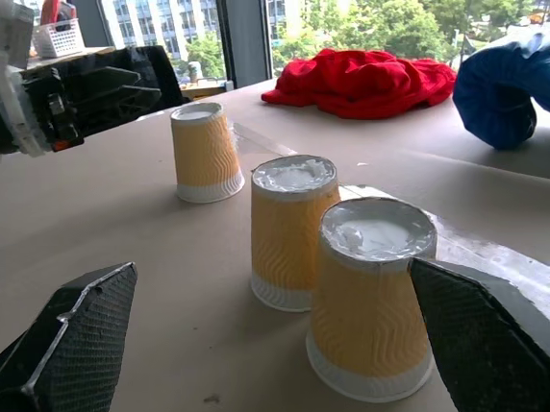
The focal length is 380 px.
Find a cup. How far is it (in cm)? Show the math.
Position in the image: (369, 351)
Edges: (369, 401), (374, 198)
Size in pixels = sqrt((374 - 369)^2 + (401 - 198)^2) = 203 px
True size: about 10.1 cm
Depth = focal length * true size / size in pixels = 380 * 10.1 / 203 = 18.9 cm
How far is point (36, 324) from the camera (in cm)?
6.7
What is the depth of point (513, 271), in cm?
23.8
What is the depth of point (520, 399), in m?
0.061
